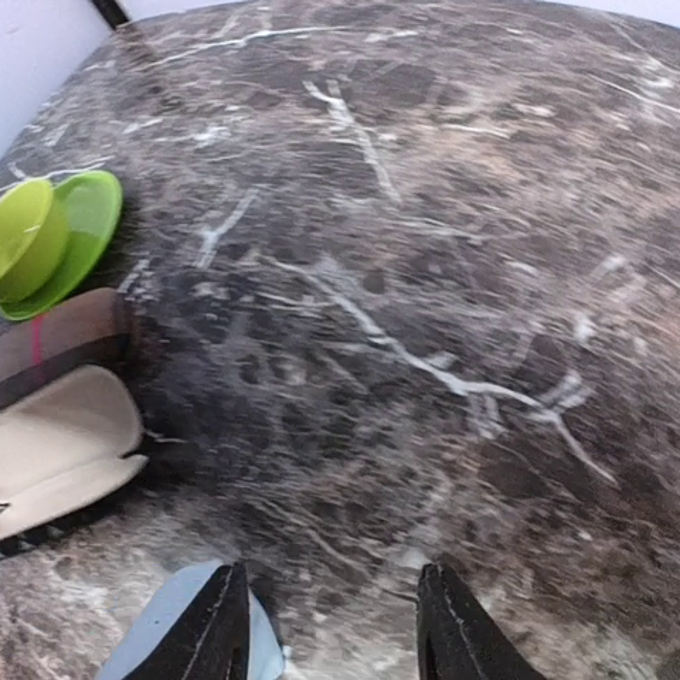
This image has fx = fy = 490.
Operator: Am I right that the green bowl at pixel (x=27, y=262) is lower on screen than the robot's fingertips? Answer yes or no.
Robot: No.
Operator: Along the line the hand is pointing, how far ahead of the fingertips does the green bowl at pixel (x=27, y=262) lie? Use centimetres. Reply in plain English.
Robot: In the pointing direction, the distance still to close between the jaws and the green bowl at pixel (x=27, y=262) is 24.4 cm.
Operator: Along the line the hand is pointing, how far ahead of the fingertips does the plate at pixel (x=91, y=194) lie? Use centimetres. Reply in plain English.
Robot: In the pointing direction, the distance still to close between the jaws and the plate at pixel (x=91, y=194) is 33.0 cm.
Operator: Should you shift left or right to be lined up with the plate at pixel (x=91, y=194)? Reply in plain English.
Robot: The lateral correction needed for the plate at pixel (x=91, y=194) is to the left.
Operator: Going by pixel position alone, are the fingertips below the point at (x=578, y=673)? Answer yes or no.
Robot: No.
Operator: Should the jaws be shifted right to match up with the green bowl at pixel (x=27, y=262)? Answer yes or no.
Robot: no
